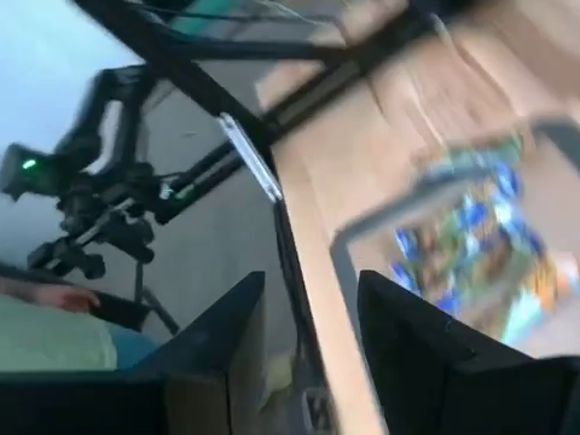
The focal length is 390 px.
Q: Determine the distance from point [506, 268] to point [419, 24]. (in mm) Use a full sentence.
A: The direct distance between point [506, 268] and point [419, 24] works out to 379 mm.
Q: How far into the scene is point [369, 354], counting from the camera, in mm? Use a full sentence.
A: Along the camera's viewing axis, point [369, 354] is 94 mm out.
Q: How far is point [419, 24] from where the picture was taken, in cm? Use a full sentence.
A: Along the camera's viewing axis, point [419, 24] is 57.0 cm out.
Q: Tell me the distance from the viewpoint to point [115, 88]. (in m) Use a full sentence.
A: In camera coordinates, point [115, 88] has a depth of 0.781 m.
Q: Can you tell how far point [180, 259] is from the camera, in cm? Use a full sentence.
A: Measured from the camera, point [180, 259] is 211.0 cm away.
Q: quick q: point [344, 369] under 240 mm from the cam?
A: no
